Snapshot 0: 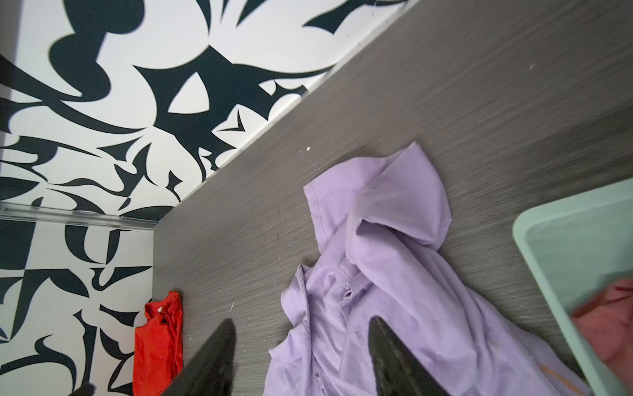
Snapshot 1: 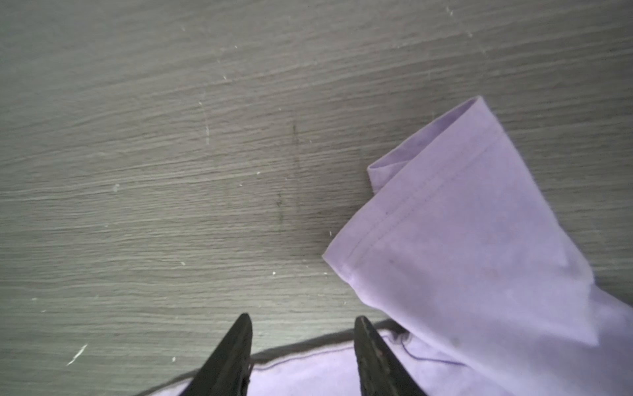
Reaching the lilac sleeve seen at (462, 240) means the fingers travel 7 centimeters to the right, 3 centimeters up and 2 centimeters forward.
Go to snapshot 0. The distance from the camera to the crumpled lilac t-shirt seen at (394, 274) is 23 centimeters.
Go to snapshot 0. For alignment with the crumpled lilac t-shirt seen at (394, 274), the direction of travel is right.
